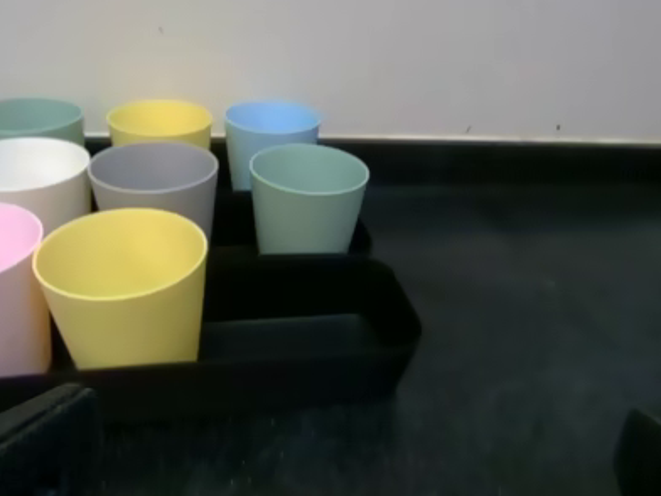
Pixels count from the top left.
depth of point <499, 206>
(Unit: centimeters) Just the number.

51.9

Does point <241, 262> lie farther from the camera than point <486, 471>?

Yes

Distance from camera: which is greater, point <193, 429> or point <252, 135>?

point <252, 135>

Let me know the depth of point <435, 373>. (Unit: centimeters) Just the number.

32.0

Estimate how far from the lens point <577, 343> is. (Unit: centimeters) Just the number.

35.7

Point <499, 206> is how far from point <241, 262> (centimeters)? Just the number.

29.5

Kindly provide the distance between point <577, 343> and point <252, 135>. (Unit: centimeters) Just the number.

26.0

